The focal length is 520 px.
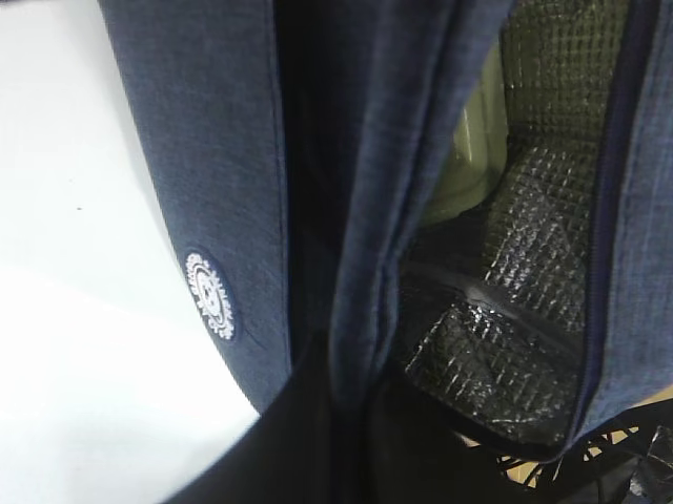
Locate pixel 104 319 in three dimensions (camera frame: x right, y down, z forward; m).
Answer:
(-0.109, 0.040, 0.245)

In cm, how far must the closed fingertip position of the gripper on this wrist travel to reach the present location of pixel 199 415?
19.2

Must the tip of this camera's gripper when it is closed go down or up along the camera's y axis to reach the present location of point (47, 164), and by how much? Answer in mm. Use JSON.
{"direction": "up", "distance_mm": 65}

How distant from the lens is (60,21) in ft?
0.666

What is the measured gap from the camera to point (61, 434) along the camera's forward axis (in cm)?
25.3

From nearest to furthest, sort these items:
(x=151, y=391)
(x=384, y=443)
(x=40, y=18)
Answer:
(x=384, y=443)
(x=40, y=18)
(x=151, y=391)

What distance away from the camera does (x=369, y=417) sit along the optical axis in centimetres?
8.5

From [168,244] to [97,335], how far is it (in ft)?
0.177

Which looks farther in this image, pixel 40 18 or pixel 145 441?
pixel 145 441

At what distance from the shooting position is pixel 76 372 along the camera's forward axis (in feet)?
0.809

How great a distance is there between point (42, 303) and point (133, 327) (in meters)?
0.040

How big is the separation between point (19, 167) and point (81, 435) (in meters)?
0.134

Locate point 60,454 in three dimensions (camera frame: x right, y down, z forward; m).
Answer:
(-0.135, 0.107, 0.255)

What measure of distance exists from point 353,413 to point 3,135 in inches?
7.46

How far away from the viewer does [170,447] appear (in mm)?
282

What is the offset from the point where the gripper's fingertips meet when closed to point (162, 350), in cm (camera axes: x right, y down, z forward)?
(-9.1, 2.3, 14.3)

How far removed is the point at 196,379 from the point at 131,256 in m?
0.078

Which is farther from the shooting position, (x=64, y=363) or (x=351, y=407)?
(x=64, y=363)

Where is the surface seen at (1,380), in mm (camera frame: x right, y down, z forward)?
(-150, 65, 233)

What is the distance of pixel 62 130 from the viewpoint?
0.214 metres

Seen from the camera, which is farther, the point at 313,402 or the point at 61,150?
the point at 61,150

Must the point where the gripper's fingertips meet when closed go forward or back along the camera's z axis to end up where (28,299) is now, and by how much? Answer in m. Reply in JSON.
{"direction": "forward", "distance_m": 0.108}

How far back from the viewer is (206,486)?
0.063 metres

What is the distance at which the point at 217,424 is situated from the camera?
0.953 ft

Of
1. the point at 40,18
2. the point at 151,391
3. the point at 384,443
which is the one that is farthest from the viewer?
the point at 151,391

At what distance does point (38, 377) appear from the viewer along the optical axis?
240 millimetres

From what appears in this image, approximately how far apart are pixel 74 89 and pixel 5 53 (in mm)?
26
